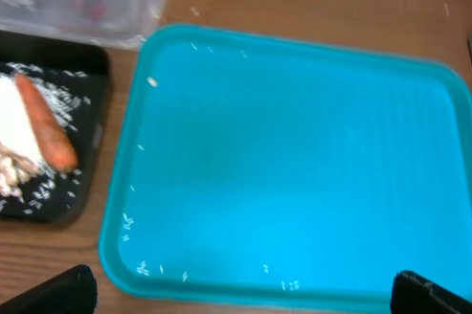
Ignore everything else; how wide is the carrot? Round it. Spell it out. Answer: two centimetres
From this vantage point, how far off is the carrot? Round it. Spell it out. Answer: thirty centimetres
